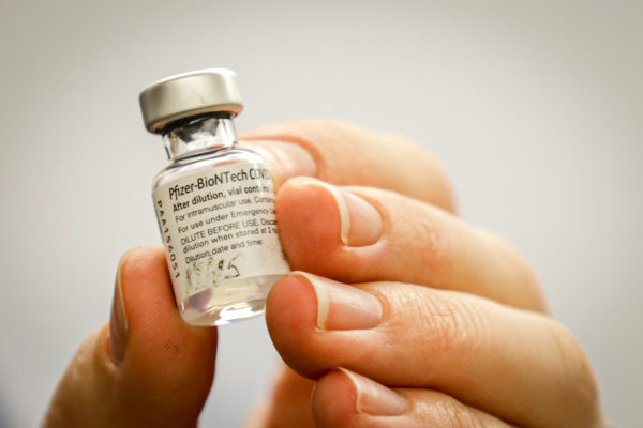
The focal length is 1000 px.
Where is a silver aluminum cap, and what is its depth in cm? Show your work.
Position in the image: (190, 96)
Opposite edges: (140, 108), (237, 86)
Size in pixels = sqrt((237 - 140)^2 + (108 - 86)^2) = 99 px
Actual size ≈ 1.3 cm
Distance = focal length * actual size / size in pixels = 1000 * 1.3 / 99 = 13.1 cm
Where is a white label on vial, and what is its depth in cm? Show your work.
Position in the image: (219, 227)
Opposite edges: (174, 286), (266, 168)
Size in pixels = sqrt((266 - 174)^2 + (286 - 168)^2) = 150 px
Actual size ≈ 2.0 cm
Distance = focal length * actual size / size in pixels = 1000 * 2.0 / 150 = 13.3 cm
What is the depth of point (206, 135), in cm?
14.0
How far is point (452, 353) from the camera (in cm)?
14.8
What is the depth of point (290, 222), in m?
0.137
